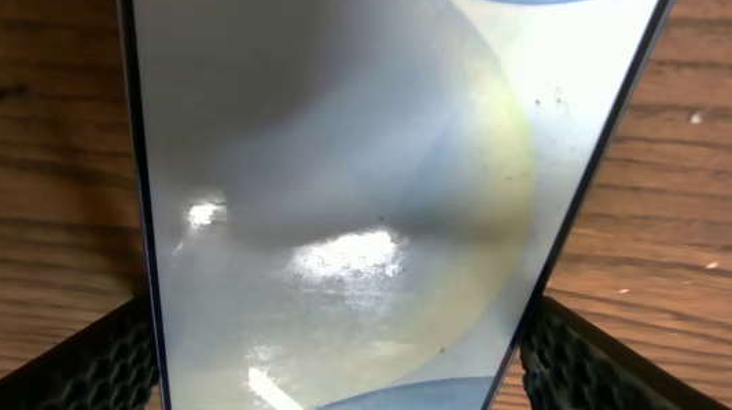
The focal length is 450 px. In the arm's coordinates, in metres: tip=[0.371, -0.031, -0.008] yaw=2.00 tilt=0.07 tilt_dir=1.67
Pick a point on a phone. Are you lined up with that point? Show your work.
Phone: pixel (385, 62)
Spot straight below the gripper: (322, 321)
Offset right in the image: about 0.009 m
Offset up in the image: about 0.056 m
Image right, in the arm's axes = (cos(yaw), sin(yaw)) = (cos(2.00), sin(2.00)) = (-0.416, 0.909)
Image up, in the arm's axes = (-sin(yaw), cos(yaw)) = (-0.909, -0.416)
Move = offset right * image right + offset up * image up = 0.009 * (-0.416, 0.909) + 0.056 * (-0.909, -0.416) = (-0.055, -0.015) m
Goal = tip + move = (0.371, -0.031) + (-0.055, -0.015) = (0.316, -0.046) m
Distance to move = sqrt((-0.055)^2 + (-0.015)^2) = 0.057 m
Lined up (within 0.02 m)? 0.057 >= 0.02, so no
